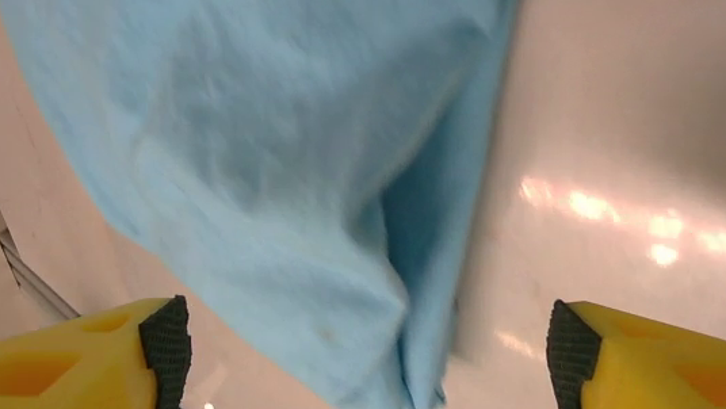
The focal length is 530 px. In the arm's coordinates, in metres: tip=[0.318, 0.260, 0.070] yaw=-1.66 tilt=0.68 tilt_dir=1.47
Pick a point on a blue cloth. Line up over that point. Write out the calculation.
Blue cloth: pixel (258, 10)
Going straight down, the gripper lands at: (510, 194)
Offset right in the picture ≈ -0.067 m
Offset up in the picture ≈ 0.040 m
Picture right, in the arm's axes = (cos(yaw), sin(yaw)) = (cos(-1.66), sin(-1.66)) = (-0.089, -0.996)
Picture up, in the arm's axes = (-sin(yaw), cos(yaw)) = (0.996, -0.089)
Move = offset right * picture right + offset up * picture up = -0.067 * (-0.089, -0.996) + 0.040 * (0.996, -0.089) = (0.046, 0.063) m
Goal = tip + move = (0.318, 0.260) + (0.046, 0.063) = (0.364, 0.323) m
Distance to move = sqrt(0.046^2 + 0.063^2) = 0.078 m
Lined up to begin with (within 0.02 m)? 0.078 >= 0.02, so no
